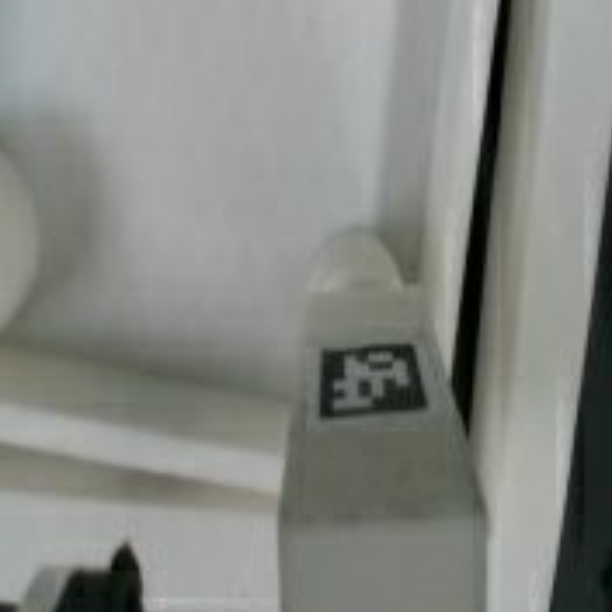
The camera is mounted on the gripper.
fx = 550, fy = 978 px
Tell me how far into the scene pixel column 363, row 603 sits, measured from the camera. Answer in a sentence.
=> Pixel column 363, row 603 appears at a camera distance of 80 mm.
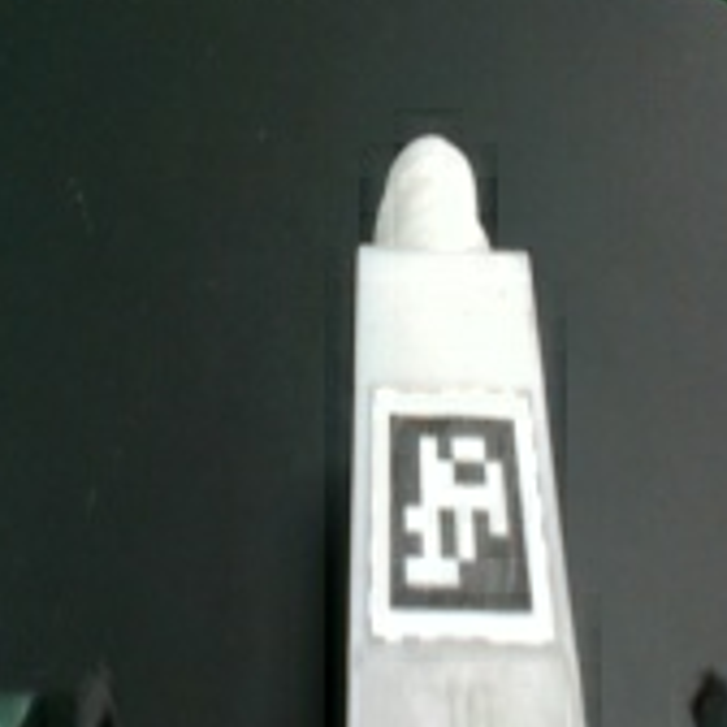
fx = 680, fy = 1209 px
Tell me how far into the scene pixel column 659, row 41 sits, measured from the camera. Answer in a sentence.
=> Pixel column 659, row 41 appears at a camera distance of 202 mm.
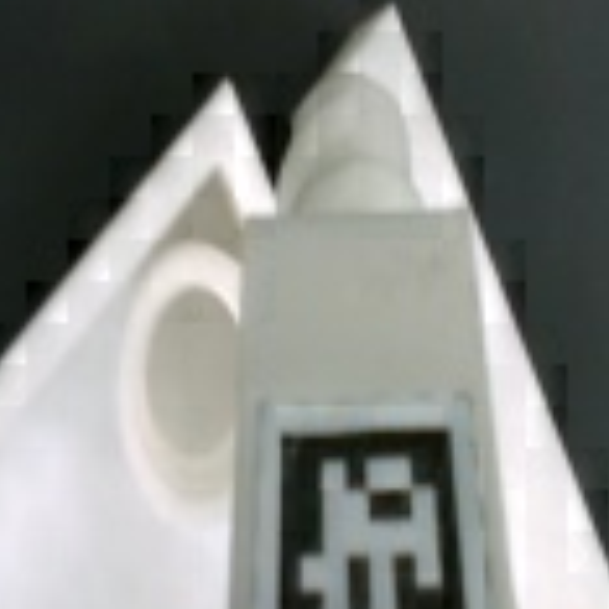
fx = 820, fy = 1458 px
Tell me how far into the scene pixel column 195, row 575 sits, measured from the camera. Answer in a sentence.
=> Pixel column 195, row 575 appears at a camera distance of 194 mm.
